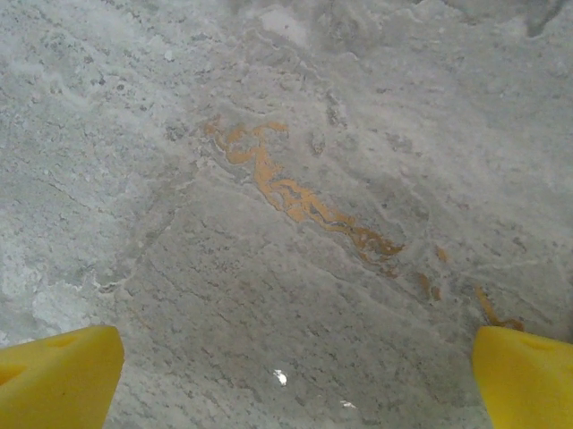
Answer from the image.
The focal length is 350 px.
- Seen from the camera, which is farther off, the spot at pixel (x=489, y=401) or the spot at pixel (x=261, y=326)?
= spot at pixel (x=261, y=326)
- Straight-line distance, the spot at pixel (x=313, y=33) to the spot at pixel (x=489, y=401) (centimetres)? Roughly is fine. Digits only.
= 11
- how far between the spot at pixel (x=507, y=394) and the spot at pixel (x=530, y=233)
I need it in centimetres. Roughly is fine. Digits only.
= 4
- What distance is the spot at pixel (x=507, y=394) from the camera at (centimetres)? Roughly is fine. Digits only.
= 8
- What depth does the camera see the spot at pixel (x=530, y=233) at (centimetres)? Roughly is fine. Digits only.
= 9
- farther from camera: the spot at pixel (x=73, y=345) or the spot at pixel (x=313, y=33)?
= spot at pixel (x=313, y=33)
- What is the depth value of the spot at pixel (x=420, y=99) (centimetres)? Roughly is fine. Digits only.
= 10
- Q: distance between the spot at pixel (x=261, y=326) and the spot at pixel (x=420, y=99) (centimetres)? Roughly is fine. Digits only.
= 8
